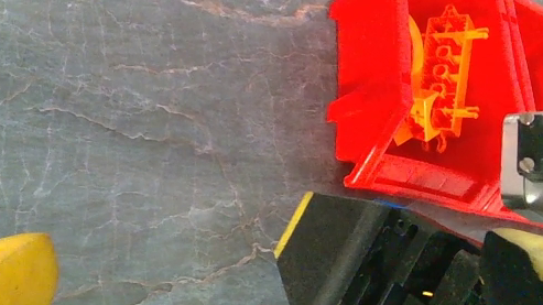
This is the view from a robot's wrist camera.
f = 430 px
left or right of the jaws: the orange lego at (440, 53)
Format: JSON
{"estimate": "right"}
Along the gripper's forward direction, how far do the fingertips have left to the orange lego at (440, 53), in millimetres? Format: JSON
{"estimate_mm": 255}
